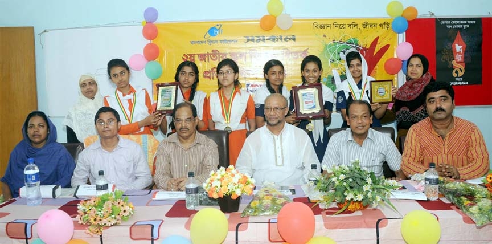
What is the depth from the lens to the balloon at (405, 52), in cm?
512.9
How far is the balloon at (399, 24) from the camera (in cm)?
510.5
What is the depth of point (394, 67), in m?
5.180
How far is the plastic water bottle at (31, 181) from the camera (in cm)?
263.5
